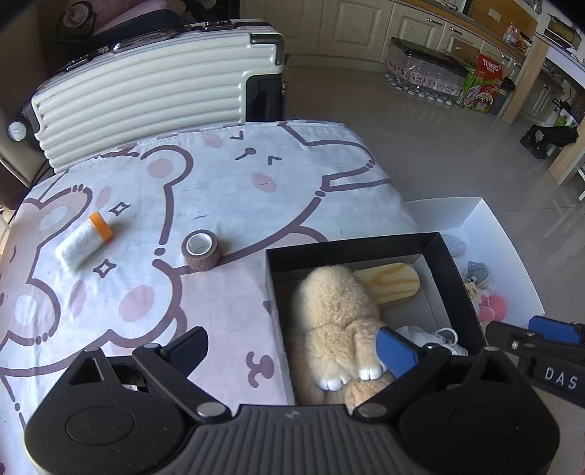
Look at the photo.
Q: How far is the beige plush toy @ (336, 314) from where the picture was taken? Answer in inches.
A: Roughly 8.5in
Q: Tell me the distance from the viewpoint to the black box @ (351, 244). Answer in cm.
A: Roughly 26.5cm
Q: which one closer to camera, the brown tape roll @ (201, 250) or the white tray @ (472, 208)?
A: The brown tape roll
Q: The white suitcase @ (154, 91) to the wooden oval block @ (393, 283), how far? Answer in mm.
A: Roughly 464mm
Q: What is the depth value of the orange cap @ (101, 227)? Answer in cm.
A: Roughly 29.1cm
